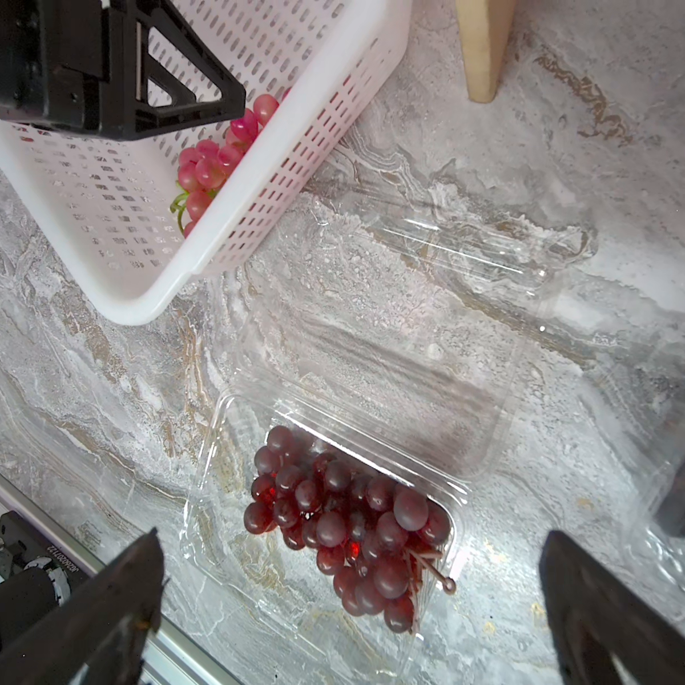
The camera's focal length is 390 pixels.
- hand move to the container @ x=327, y=48 (centimetres; positive means right and down and forward): (-0.9, -11.7, +13.4)
